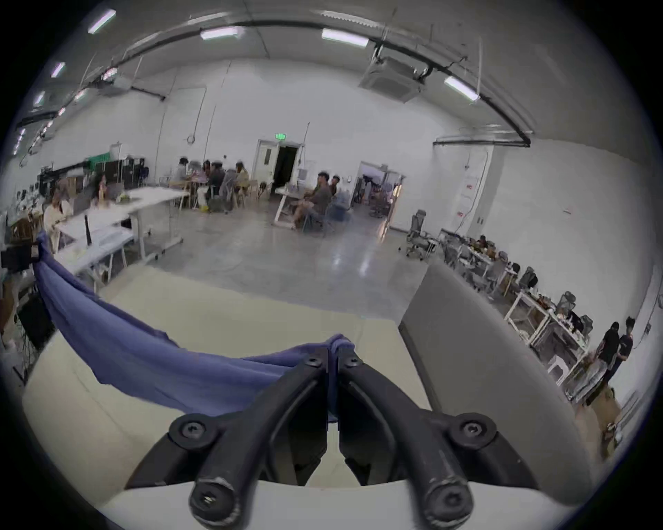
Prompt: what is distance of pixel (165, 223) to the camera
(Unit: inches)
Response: Roughly 110.2 in.

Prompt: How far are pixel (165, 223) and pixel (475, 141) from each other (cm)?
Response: That's roughly 766.4 cm.

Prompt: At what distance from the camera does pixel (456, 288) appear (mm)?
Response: I'd estimate 800 mm.

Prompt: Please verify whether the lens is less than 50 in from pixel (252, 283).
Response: no

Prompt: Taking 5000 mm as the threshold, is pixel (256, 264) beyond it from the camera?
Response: no

